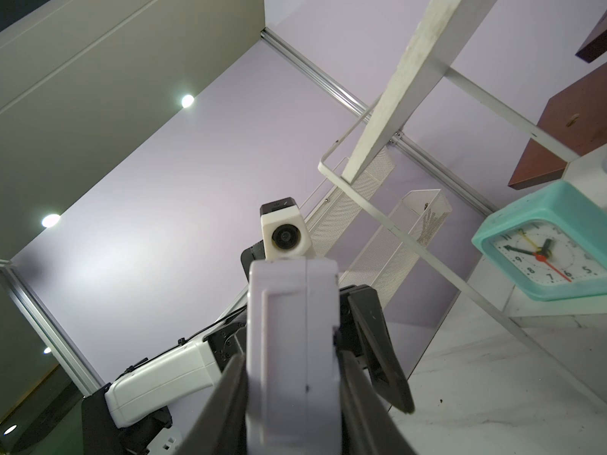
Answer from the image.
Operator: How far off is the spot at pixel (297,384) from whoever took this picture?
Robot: 0.076 metres.
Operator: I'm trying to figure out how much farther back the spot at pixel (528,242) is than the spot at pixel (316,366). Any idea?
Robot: 0.106 metres.
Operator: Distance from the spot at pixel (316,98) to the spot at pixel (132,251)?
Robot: 0.703 metres.
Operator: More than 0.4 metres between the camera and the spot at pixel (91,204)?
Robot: Yes.
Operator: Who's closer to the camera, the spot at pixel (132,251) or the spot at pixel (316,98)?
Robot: The spot at pixel (132,251).
